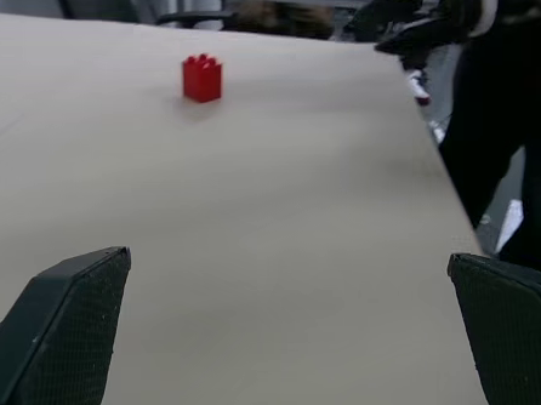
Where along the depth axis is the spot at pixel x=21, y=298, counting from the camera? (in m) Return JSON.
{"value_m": 0.069}
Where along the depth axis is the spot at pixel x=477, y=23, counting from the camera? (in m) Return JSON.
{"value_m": 0.426}
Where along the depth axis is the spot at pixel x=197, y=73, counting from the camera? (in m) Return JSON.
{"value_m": 0.491}
